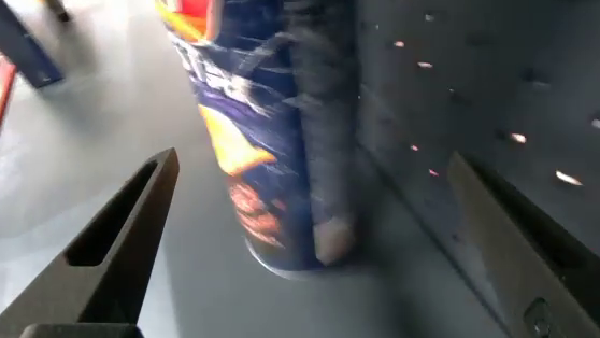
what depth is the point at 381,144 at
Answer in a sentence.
The distance between the lens and the point at 381,144 is 10.0 inches.
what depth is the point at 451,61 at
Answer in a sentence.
The distance between the lens and the point at 451,61 is 6.0 inches.
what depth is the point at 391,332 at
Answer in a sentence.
The distance between the lens and the point at 391,332 is 7.4 inches.
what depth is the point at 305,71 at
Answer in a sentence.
The distance between the lens and the point at 305,71 is 4.3 inches.
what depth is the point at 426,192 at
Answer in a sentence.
The distance between the lens and the point at 426,192 is 8.3 inches.
